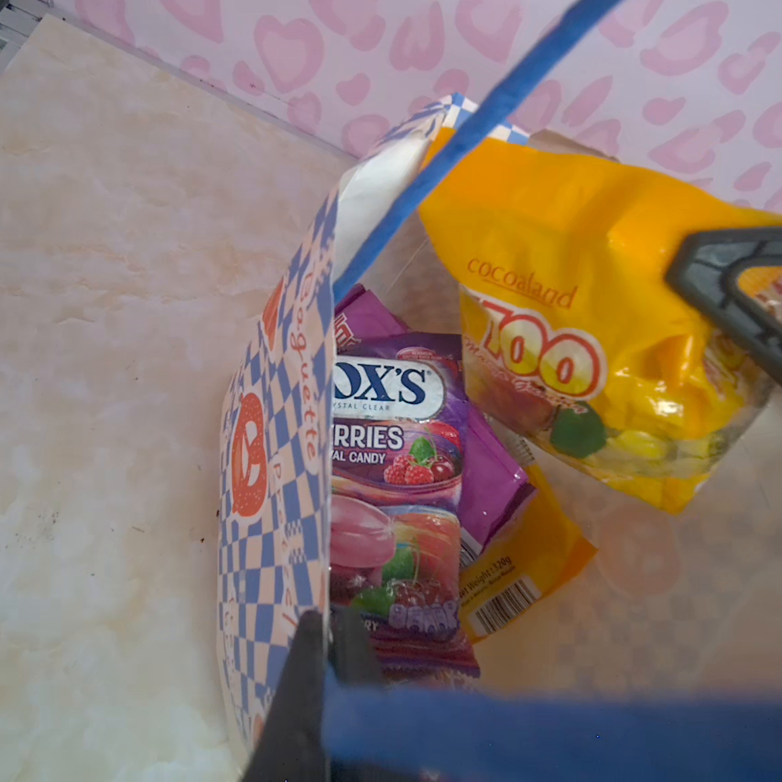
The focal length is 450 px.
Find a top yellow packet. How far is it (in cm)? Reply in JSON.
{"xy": [606, 372], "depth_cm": 15.6}
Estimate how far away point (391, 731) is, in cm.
6.2
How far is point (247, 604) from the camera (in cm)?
16.0
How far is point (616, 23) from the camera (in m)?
0.429
